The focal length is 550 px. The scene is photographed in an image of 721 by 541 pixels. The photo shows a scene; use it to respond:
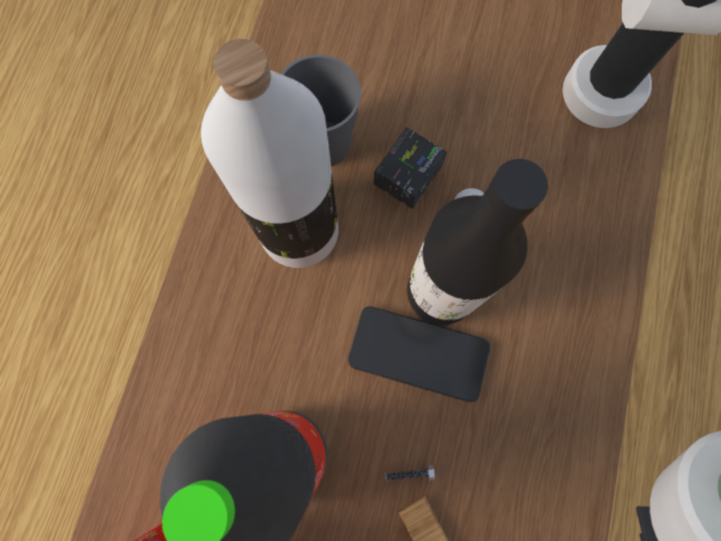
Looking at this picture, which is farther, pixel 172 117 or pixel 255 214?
pixel 172 117

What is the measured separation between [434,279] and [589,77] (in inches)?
13.84

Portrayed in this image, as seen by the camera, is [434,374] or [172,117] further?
[172,117]

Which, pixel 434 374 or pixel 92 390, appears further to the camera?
pixel 92 390

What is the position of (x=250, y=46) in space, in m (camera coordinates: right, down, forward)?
(-0.062, -0.128, 0.312)

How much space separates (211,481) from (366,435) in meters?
0.31

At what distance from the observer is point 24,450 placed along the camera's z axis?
123.5 cm

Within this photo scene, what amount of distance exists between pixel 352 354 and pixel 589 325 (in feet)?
0.84

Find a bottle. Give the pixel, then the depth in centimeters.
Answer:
[272, 155], 35.8 centimeters

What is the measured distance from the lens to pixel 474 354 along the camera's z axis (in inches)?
22.52

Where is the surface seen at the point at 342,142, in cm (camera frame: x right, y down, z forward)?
(-1.9, -13.3, 57.1)

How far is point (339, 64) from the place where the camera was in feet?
1.77

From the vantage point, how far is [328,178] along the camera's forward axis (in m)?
0.44

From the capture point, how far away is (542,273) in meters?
0.60

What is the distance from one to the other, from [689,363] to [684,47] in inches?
33.47

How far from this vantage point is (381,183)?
606 mm

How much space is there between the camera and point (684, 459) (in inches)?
12.55

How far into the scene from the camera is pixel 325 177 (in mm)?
430

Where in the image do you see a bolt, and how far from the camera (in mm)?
[412,474], 544 mm
